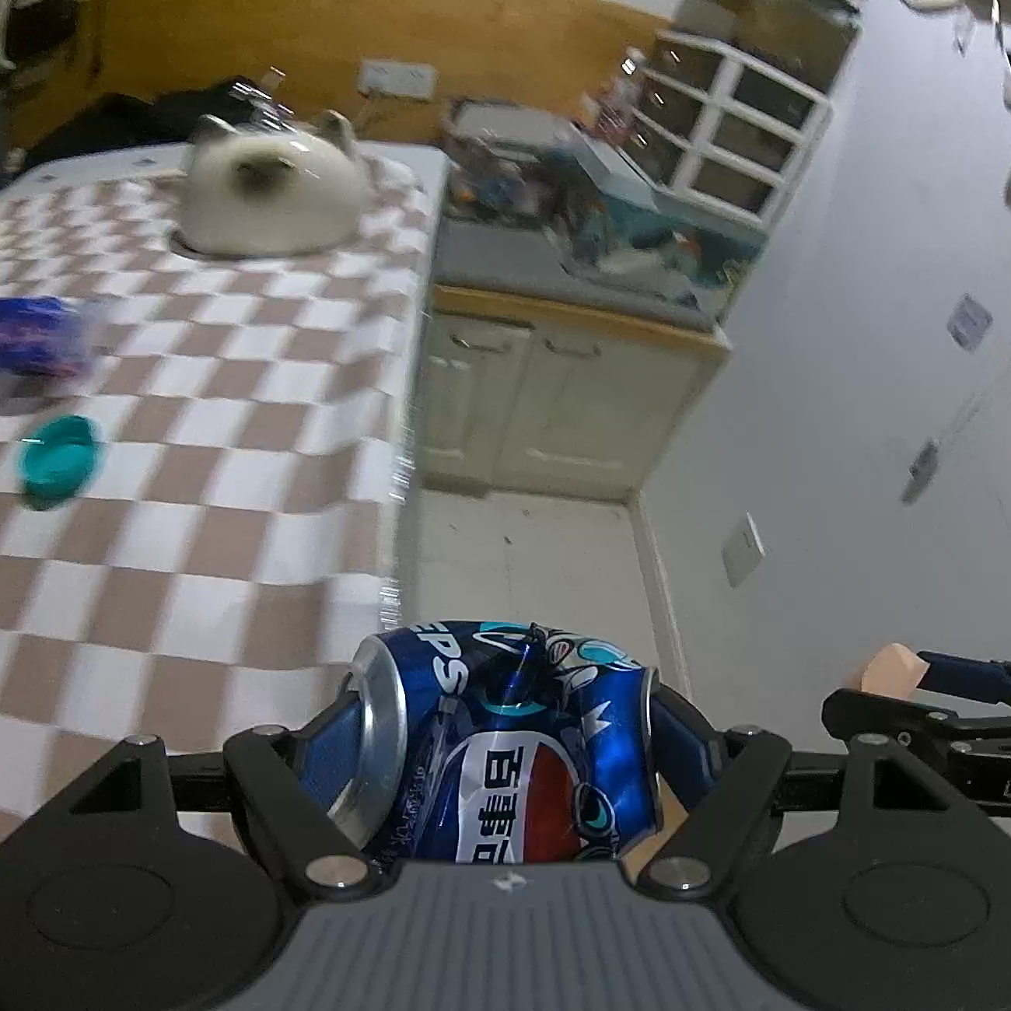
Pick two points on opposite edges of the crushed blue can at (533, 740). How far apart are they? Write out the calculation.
True span ≈ 6.3 cm
Endpoints: (363, 747), (649, 736)
Span in pixels = sqrt((649 - 363)^2 + (747 - 736)^2) = 286 px
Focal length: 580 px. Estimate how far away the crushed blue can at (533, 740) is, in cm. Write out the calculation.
Distance = focal length * true span / span in pixels = 580 * 6.3 / 286 = 12.8 cm
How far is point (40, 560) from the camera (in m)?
0.21
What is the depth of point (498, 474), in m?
1.25
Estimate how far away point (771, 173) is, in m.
0.71
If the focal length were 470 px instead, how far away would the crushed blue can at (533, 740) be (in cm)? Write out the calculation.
Distance = focal length * true span / span in pixels = 470 * 6.3 / 286 = 10.4 cm
